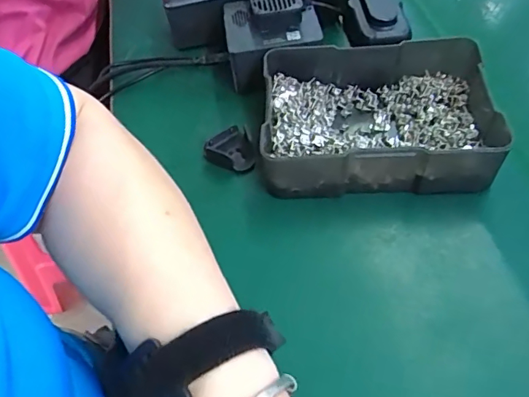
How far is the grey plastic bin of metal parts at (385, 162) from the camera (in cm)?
35.5
